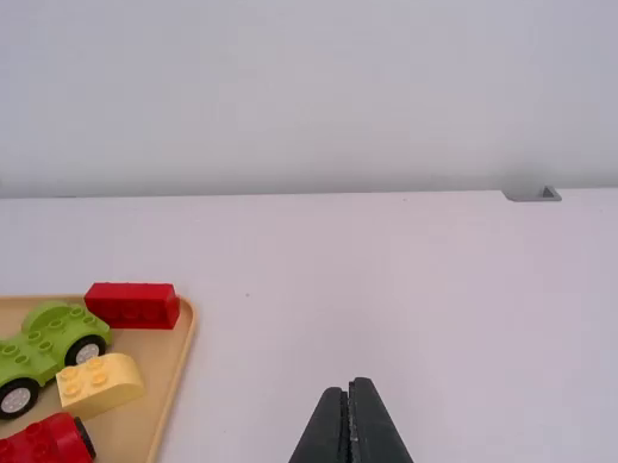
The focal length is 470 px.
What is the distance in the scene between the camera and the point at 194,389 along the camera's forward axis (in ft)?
1.070

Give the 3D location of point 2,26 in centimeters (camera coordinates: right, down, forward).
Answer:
(-31.3, -21.0, 50.2)

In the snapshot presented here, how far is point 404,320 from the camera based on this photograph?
37.3 cm

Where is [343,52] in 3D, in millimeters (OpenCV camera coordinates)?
(38, -194, 506)

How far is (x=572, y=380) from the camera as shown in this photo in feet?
1.032

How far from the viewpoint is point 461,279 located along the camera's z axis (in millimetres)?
416

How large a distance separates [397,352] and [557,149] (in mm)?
379

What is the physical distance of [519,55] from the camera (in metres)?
0.502

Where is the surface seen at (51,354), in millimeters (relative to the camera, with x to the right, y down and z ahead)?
(-175, 84, 327)

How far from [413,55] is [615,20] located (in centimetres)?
22.1

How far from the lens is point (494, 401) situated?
30.4cm

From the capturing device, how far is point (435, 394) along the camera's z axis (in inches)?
12.30

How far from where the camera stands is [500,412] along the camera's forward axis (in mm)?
297

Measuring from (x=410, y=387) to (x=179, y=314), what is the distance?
194 mm

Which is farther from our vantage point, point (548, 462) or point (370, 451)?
point (548, 462)

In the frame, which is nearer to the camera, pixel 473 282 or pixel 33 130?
pixel 473 282

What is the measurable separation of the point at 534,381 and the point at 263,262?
0.255 meters

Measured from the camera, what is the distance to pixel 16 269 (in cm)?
45.4

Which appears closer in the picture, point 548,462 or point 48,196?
point 548,462

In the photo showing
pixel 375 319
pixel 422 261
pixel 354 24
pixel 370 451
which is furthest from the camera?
pixel 354 24

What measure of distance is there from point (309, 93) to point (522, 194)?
30.5cm

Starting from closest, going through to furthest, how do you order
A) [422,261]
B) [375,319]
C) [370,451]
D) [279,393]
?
1. [370,451]
2. [279,393]
3. [375,319]
4. [422,261]

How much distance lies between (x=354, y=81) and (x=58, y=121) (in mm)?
342
